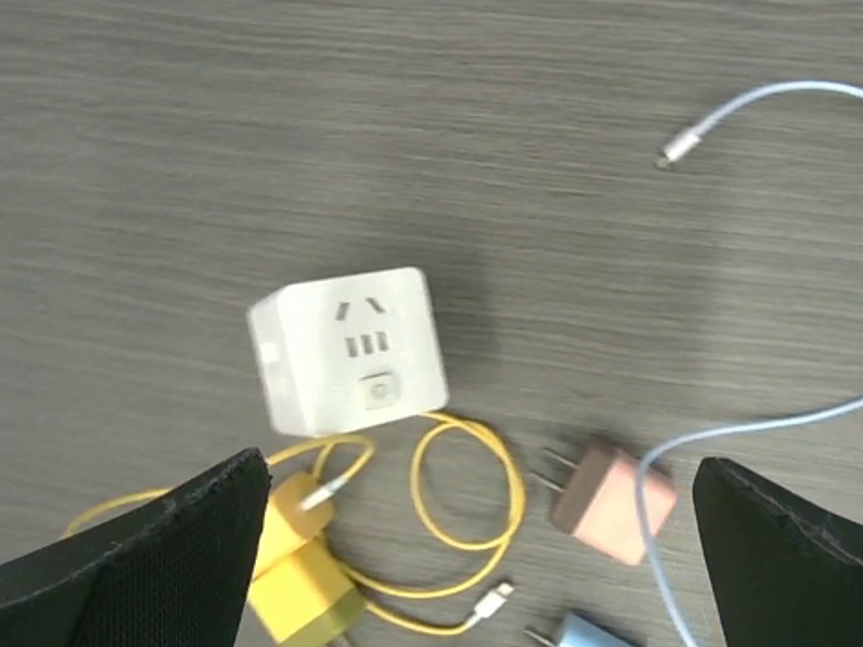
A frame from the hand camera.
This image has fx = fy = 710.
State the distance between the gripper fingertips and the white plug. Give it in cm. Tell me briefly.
Estimated at 13.8 centimeters.
